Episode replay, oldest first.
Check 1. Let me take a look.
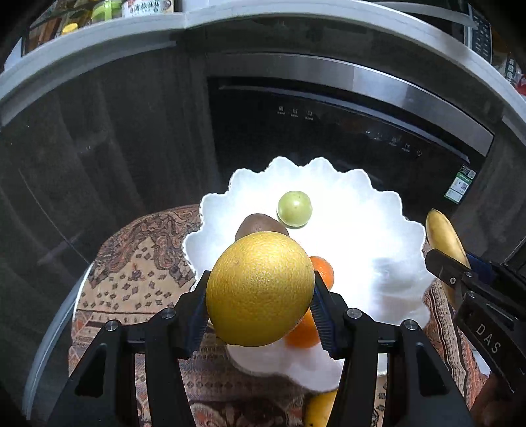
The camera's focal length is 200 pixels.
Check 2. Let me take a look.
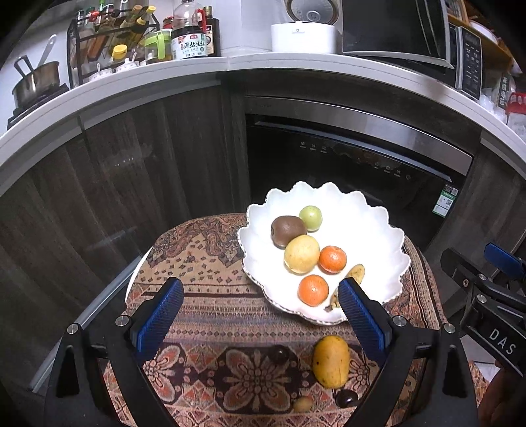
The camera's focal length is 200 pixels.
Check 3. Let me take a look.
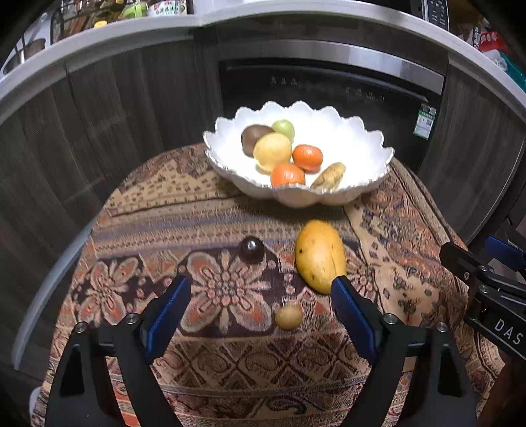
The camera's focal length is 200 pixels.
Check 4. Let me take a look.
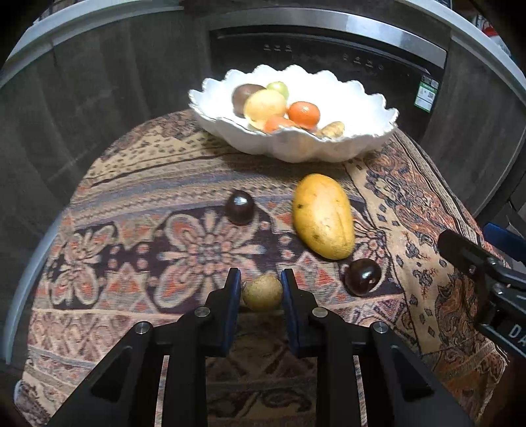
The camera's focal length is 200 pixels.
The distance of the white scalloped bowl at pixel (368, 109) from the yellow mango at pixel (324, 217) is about 238 mm.
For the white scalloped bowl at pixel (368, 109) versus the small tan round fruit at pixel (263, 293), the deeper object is the white scalloped bowl.
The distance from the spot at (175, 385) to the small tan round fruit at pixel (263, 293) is 72 mm.
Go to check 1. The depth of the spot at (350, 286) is 225 mm.
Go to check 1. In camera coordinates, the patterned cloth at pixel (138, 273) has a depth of 238 mm.
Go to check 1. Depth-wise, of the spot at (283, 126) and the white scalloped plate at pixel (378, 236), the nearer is the white scalloped plate at pixel (378, 236).
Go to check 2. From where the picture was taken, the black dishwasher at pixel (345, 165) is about 446 mm away.
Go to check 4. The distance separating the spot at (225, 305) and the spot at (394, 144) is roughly 335 mm.
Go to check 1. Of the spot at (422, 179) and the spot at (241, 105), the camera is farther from the spot at (241, 105).
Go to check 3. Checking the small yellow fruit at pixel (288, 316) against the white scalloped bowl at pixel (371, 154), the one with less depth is the small yellow fruit.
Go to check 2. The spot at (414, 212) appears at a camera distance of 403 mm.
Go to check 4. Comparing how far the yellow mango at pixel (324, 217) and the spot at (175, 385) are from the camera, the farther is the yellow mango at pixel (324, 217).
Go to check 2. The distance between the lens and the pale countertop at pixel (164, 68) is 270 mm.
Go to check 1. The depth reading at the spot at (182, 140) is 432 mm.
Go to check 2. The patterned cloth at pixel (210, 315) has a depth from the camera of 275 mm.
